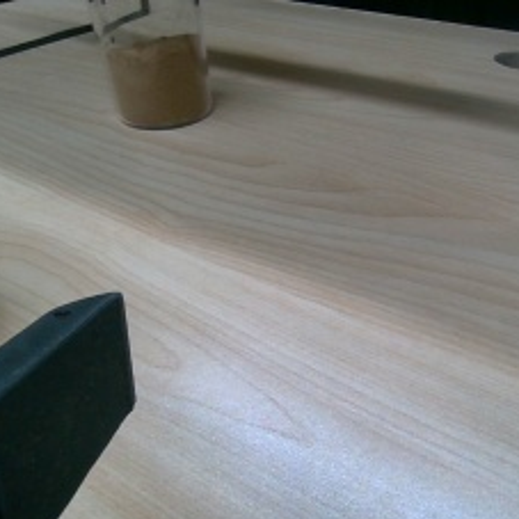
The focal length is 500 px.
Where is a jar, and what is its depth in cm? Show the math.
Pixel: (147, 28)
Edges: (109, 67), (204, 54)
Size in the image = √((204 - 109)² + (67 - 54)²) = 96 px
True size ≈ 4.3 cm
Depth = focal length × true size / size in the image = 500 × 4.3 / 96 = 22.4 cm
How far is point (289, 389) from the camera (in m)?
0.123
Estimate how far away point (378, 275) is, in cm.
15.8
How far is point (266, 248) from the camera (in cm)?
16.8
